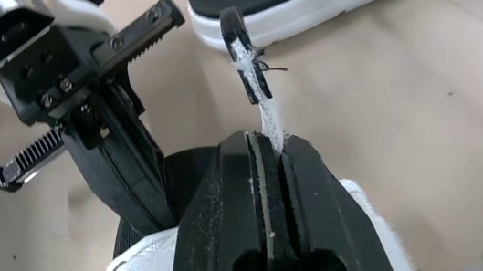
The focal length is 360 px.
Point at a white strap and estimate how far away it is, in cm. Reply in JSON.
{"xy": [252, 74], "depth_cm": 7.8}
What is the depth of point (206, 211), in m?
0.065
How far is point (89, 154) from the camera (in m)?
0.150
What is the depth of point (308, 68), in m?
0.209
